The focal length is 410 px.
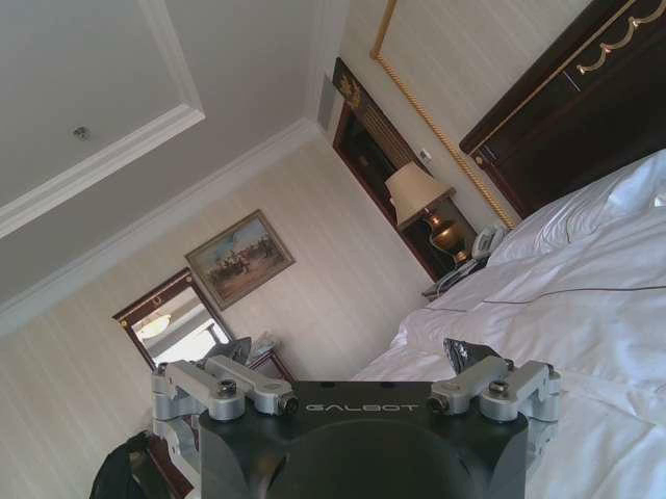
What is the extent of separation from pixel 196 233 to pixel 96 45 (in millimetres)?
1971

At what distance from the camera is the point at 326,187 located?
13.156 ft

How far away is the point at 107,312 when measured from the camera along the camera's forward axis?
11.748 feet

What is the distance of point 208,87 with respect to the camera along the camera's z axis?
2700 millimetres

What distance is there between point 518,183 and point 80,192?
276.8 centimetres

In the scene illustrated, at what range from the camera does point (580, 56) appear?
141.0 centimetres

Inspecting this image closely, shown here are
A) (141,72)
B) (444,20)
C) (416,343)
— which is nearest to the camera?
(416,343)

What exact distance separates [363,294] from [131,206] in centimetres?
217.9

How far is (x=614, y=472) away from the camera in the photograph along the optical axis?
1.415 ft

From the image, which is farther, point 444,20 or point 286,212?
point 286,212

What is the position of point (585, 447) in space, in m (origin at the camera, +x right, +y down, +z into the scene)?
(0.308, 0.234, 0.485)

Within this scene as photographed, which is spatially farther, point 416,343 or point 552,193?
point 552,193

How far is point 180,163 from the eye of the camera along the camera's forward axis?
3.313 meters

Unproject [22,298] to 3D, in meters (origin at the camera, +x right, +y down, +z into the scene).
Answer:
(-2.653, 0.400, 3.504)

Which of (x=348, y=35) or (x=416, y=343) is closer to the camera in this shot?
(x=416, y=343)

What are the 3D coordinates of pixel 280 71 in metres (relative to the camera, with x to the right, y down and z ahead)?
(-0.363, -1.385, 3.088)

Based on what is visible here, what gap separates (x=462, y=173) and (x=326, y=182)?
68.72 inches

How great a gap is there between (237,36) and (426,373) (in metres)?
2.279

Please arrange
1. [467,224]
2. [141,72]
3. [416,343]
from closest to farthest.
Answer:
[416,343] < [141,72] < [467,224]

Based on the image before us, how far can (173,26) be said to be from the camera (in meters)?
2.076

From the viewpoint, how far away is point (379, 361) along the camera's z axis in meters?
1.760

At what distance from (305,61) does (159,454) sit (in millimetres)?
3204

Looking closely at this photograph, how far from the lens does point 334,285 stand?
3840 mm
